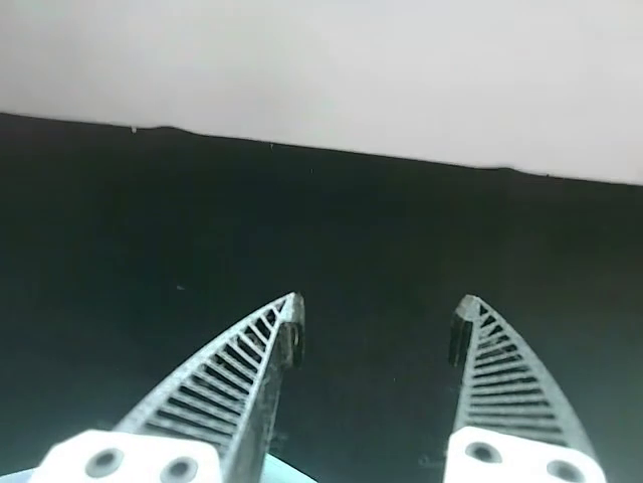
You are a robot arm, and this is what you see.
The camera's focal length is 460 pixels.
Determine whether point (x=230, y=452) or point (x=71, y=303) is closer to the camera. Pretty sure it's point (x=230, y=452).
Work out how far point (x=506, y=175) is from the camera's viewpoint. Estimated at 55.0 centimetres.
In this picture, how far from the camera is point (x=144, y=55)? That's 56.9 centimetres.
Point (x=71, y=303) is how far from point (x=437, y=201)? About 41.9 centimetres.
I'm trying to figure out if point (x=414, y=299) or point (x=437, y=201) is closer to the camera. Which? Point (x=414, y=299) is in front.
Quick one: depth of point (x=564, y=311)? About 44.1 centimetres.
